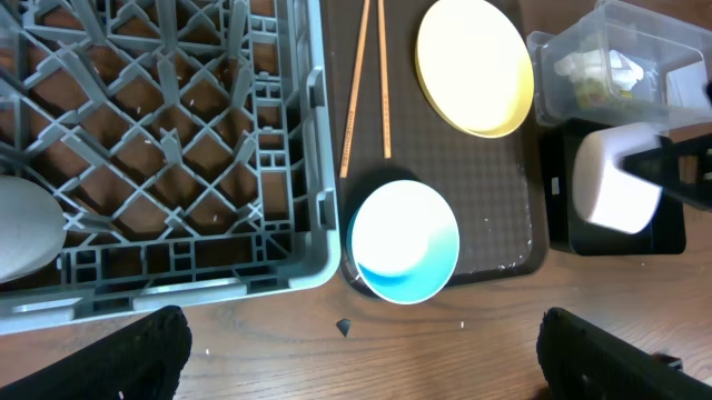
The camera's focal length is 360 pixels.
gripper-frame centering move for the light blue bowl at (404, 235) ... 0.050 m to the right and 0.137 m down.
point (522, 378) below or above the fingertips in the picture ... Below.
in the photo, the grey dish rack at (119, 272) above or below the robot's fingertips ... Above.
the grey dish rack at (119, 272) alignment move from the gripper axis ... 0.190 m to the left and 0.105 m down.
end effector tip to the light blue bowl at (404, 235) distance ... 0.307 m.
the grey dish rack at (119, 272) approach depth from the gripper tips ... 0.159 m.
